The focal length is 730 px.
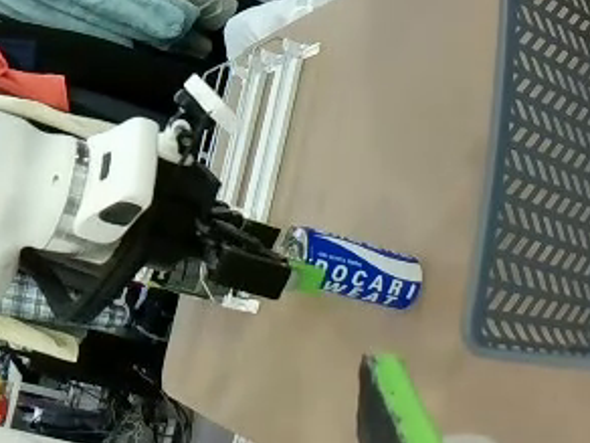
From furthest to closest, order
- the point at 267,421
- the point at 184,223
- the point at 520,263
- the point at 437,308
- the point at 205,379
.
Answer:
the point at 205,379, the point at 267,421, the point at 437,308, the point at 184,223, the point at 520,263

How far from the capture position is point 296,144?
974mm

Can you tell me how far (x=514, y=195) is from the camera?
44.6 cm

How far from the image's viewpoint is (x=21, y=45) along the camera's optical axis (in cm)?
200.5

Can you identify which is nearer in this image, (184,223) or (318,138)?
(184,223)

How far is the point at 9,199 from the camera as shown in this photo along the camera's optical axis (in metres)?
0.473

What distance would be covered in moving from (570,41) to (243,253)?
28.6 cm

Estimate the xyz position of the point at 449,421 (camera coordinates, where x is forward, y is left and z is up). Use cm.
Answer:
(59.7, -13.3, -16.9)

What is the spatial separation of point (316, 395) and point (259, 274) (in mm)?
275

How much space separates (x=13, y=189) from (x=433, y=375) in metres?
0.383

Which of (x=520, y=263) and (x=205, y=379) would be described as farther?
(x=205, y=379)

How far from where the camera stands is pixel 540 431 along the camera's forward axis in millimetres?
510

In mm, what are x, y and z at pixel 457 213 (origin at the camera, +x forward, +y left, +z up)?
(656, -148, 5)

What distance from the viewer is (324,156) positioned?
35.17 inches

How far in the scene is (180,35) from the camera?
219.3 cm

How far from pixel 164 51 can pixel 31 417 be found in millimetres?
1966

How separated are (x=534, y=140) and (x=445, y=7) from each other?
328mm

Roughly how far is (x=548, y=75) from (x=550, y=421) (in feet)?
0.802

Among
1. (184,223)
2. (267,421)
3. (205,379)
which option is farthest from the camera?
(205,379)

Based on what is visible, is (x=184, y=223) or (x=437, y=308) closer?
(x=184, y=223)

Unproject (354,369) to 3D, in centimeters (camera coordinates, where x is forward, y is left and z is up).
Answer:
(72.9, -6.2, -14.9)

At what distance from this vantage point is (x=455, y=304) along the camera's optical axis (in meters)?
0.631

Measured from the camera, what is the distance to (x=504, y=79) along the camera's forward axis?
0.447 m
